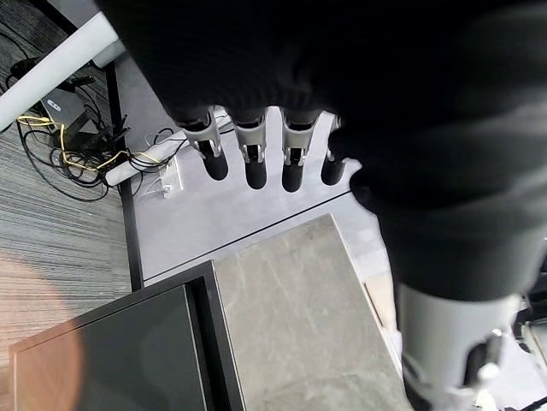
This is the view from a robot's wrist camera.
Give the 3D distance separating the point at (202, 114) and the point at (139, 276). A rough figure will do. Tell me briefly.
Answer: Around 37 inches.
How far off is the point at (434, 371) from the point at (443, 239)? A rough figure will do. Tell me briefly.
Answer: Somewhere around 2 inches.
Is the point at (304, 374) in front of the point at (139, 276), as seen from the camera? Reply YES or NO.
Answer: YES
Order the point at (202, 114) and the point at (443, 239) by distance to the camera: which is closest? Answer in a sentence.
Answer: The point at (443, 239) sits closer.
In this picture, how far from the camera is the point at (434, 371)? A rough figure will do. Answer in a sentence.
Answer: The depth is 3 inches.
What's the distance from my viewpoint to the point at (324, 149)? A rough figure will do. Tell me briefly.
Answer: About 33 inches.
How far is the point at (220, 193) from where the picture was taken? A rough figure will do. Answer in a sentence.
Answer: It's about 36 inches away.
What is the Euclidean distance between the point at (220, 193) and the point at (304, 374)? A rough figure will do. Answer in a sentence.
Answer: The distance is about 28 inches.
